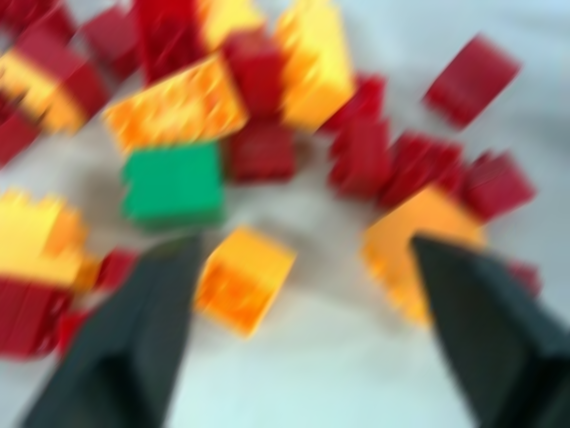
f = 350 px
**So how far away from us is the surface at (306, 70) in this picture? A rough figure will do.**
150 mm

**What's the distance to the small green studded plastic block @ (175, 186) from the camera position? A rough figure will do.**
138 mm

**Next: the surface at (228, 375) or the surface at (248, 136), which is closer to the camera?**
the surface at (228, 375)

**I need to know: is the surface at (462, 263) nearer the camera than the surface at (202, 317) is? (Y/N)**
Y

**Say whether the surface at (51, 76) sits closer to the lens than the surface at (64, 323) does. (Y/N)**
N

